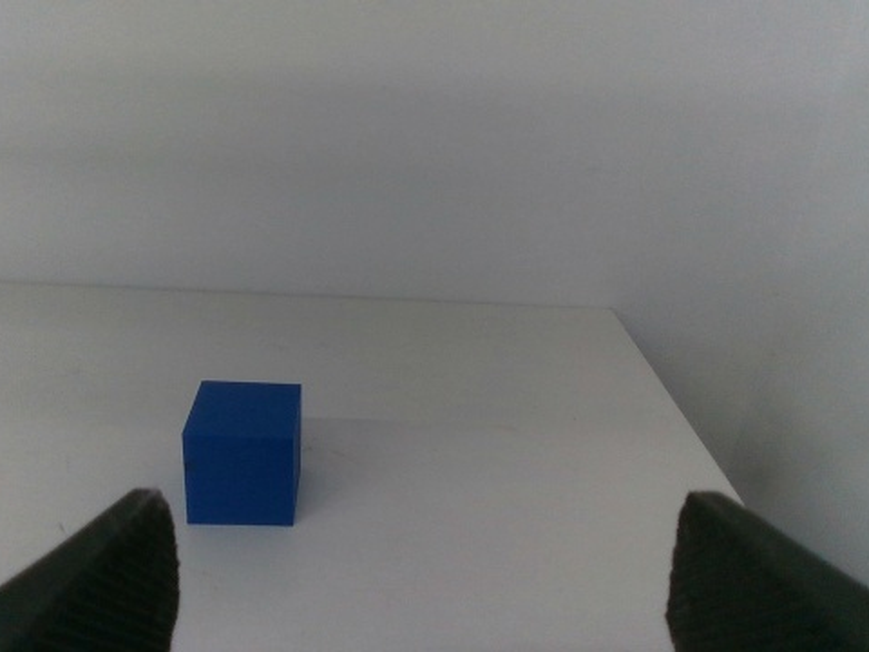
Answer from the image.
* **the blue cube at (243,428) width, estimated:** 0.052 m
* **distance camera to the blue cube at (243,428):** 0.376 m
